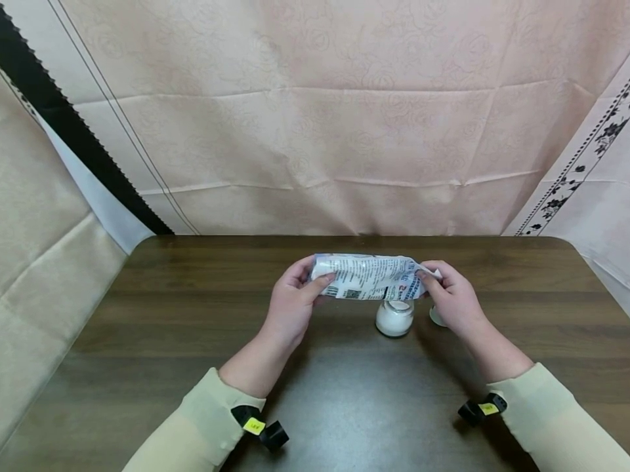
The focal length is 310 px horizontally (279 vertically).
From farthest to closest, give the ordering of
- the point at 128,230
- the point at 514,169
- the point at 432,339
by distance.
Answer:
the point at 128,230 > the point at 514,169 > the point at 432,339

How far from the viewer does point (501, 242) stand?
2.301 feet

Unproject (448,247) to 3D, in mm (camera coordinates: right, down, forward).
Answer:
(308, 29, 701)

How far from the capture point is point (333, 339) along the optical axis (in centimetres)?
53.8

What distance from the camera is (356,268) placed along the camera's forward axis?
0.426 m

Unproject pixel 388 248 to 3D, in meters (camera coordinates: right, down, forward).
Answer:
(0.168, 0.033, 0.702)

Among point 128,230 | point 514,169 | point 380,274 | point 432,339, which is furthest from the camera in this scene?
point 128,230

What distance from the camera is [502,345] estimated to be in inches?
15.19

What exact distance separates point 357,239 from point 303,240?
5.11 inches

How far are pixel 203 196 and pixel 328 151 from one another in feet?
0.907

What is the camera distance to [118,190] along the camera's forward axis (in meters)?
0.621

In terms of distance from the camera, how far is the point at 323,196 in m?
0.644

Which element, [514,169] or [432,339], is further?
[514,169]

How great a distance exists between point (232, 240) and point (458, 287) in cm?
52.3

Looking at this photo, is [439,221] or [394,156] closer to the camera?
[394,156]

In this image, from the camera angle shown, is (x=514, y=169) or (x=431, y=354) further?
(x=514, y=169)

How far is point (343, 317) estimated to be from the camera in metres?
0.573

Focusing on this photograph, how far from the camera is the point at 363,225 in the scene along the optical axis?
0.724 meters

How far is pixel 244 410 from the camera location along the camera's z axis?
1.204 ft

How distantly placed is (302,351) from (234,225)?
35.0cm

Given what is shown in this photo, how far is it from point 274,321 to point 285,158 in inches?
12.50

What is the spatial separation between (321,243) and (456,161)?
350 millimetres

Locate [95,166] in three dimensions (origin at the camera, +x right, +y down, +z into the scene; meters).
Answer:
(-0.387, -0.137, 0.579)
